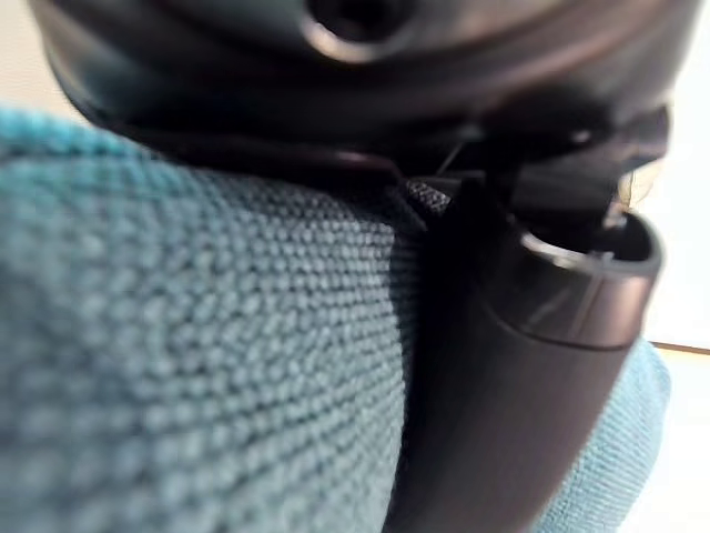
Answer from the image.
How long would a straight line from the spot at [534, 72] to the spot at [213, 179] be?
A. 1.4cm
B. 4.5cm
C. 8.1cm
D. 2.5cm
B
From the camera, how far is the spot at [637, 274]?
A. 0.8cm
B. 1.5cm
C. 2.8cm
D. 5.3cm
D
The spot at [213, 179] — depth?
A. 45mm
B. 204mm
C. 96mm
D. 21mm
A
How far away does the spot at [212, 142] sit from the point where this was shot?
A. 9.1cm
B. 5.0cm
B
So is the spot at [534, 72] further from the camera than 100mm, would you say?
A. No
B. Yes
A
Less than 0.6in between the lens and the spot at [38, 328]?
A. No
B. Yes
A
